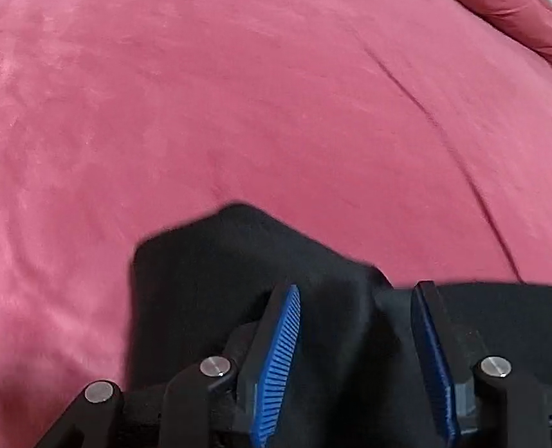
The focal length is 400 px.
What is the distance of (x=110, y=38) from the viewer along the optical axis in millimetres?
273

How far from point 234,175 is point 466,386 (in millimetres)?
200

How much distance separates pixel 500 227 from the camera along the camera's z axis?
33.3cm

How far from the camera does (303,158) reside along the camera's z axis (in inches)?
10.97

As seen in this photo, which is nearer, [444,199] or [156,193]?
[156,193]

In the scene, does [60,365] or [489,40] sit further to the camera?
[489,40]

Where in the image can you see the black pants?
(260, 263)

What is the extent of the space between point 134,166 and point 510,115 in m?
0.562

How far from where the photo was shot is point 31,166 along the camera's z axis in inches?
7.75

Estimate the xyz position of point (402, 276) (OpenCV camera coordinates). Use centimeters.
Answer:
(8.3, 3.6, 25.3)

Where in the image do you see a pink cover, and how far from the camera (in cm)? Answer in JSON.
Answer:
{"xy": [170, 71], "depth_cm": 27.7}

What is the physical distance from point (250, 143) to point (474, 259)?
198 millimetres

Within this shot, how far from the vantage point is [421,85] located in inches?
16.98

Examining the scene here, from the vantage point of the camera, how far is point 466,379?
0.229 feet

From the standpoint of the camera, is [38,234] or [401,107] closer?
[38,234]

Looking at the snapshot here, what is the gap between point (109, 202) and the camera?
0.673 feet

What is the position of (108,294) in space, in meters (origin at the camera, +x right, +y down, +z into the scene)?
(-0.083, 0.035, 0.181)

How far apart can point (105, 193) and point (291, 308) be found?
0.478 ft

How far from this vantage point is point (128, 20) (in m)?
0.291
